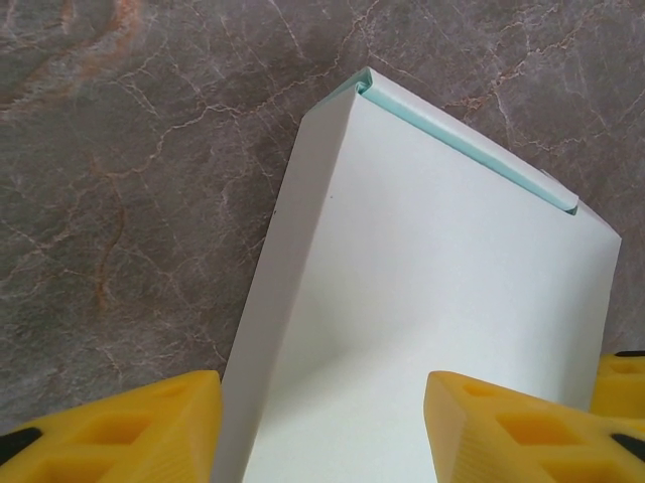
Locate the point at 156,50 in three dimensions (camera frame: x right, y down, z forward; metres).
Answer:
(-0.049, -0.059, 0.120)

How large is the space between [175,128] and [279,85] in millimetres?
40

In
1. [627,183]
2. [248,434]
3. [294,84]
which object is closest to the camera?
[248,434]

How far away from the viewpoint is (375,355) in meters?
0.112

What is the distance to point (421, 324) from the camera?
0.119m

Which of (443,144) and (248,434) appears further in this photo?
(443,144)

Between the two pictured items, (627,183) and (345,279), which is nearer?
(345,279)

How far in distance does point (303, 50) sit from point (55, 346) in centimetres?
12.4

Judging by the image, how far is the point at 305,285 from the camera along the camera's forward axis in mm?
102

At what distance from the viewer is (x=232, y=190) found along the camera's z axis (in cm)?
13.2

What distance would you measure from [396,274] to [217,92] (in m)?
0.082

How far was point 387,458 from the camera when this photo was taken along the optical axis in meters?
0.115

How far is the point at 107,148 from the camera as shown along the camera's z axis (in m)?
0.115

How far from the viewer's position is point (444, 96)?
0.568 ft

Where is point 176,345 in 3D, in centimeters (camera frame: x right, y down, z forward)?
(-4.5, 3.3, 12.6)

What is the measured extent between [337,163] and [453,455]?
0.072 metres

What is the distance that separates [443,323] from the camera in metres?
0.124

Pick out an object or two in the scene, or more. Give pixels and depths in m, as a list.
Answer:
- box [423, 302]: 0.120 m
